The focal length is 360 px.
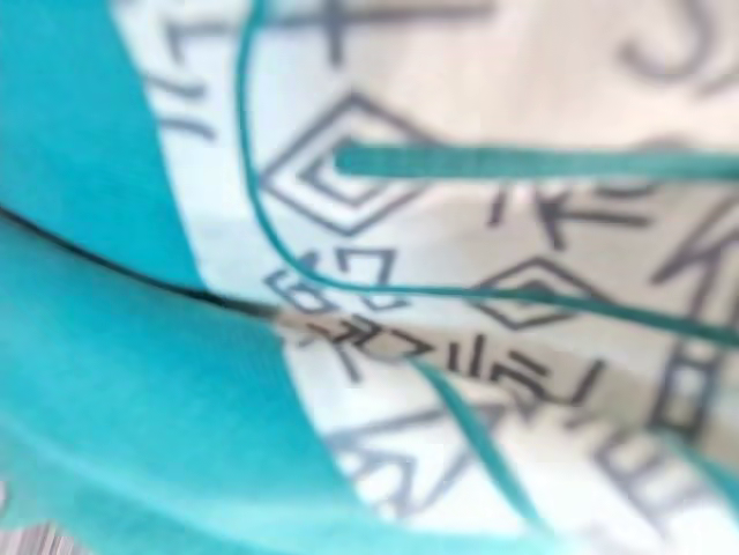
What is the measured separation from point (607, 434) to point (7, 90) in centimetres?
13.7

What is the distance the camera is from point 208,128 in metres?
0.066

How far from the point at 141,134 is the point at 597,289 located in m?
0.090

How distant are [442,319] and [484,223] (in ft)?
0.070

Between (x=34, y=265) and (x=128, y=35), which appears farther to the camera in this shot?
(x=34, y=265)

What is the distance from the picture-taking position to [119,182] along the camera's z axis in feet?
0.259

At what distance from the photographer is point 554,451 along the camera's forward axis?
0.069 m

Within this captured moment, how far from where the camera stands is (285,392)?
0.268 feet

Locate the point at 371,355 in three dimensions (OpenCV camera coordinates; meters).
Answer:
(-0.001, 0.013, 0.084)

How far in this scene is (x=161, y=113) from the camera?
6.8 centimetres

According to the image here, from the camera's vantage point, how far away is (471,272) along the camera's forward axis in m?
0.066

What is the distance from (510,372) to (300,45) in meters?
0.069

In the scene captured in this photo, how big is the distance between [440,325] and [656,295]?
0.036 metres

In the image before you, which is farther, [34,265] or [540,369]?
[34,265]

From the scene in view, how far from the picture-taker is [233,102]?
6.2 centimetres

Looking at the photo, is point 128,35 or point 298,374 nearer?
point 128,35

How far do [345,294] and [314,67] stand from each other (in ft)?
0.136

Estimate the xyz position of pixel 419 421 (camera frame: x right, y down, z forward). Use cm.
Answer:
(0.9, 2.5, 7.4)

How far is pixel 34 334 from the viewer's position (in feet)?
0.281

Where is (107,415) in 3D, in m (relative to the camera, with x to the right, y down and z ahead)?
(-0.064, 0.028, 0.086)

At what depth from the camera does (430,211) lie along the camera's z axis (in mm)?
63
